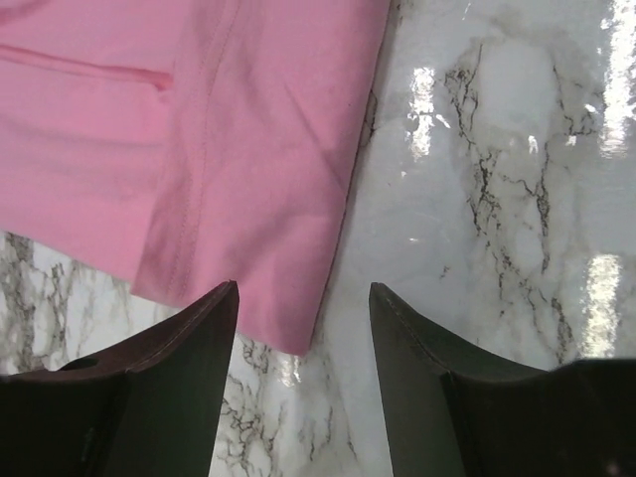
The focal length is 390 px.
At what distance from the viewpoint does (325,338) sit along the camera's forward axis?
18.0 centimetres

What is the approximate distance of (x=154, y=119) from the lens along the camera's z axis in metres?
0.21

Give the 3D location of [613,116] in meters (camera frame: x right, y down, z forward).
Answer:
(0.103, -0.044, 0.135)

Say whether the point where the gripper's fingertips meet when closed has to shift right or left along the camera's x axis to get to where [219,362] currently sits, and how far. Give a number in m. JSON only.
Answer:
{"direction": "left", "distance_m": 0.026}

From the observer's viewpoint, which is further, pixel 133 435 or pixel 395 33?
pixel 395 33

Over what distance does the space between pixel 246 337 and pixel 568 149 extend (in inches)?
6.38

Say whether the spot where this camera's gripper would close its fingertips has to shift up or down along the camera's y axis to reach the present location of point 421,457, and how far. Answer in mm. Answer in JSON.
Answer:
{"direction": "down", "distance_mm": 25}

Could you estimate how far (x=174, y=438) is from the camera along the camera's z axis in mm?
86

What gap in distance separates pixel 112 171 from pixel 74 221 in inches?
1.87

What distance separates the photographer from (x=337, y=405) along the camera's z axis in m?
0.18

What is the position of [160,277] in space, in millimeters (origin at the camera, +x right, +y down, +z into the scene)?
(-73, 16, 178)

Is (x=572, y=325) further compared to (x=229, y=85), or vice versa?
(x=229, y=85)

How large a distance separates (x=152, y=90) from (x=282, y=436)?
19.1cm

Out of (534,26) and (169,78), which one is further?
(169,78)

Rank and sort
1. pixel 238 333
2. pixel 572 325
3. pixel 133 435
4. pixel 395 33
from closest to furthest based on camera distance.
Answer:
pixel 133 435, pixel 572 325, pixel 395 33, pixel 238 333

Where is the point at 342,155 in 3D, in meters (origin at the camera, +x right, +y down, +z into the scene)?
(0.009, -0.035, 0.157)

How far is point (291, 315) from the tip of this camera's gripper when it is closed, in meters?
0.03

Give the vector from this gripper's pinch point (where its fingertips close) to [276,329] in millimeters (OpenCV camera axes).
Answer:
(-14, 21, 31)

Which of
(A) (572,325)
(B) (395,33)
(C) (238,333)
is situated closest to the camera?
(A) (572,325)

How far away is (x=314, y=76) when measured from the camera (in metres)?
0.15

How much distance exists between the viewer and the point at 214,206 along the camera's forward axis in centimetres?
17.6

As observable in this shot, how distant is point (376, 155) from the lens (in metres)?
0.17

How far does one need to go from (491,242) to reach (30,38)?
302mm

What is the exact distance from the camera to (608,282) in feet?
0.45

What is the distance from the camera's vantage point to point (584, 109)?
138 millimetres

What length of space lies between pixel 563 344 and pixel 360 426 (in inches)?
3.59

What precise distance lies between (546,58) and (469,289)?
0.299ft
